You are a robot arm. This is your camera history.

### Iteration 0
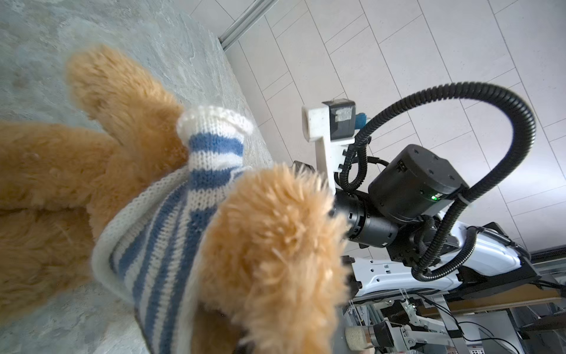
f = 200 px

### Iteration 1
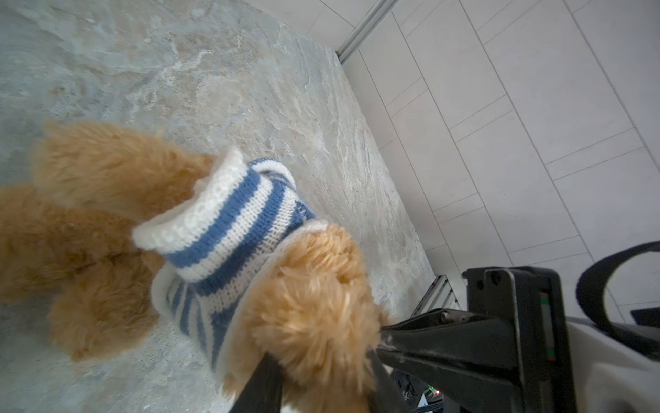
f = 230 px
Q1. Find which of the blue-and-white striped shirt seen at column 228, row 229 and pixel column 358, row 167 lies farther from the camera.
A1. pixel column 358, row 167

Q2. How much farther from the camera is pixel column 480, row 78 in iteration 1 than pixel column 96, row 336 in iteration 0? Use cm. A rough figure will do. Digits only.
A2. 39

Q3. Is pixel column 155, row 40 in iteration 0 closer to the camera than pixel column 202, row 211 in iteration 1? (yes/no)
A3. No.

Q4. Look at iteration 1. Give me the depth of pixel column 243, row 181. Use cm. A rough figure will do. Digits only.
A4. 10

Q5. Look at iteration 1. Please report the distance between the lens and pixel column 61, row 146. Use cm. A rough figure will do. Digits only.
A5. 10

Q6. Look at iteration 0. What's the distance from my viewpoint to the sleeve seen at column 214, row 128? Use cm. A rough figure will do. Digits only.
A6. 9

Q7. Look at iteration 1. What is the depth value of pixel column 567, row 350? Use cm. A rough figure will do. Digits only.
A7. 11

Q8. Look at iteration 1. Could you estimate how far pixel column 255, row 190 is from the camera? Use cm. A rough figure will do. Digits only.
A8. 10

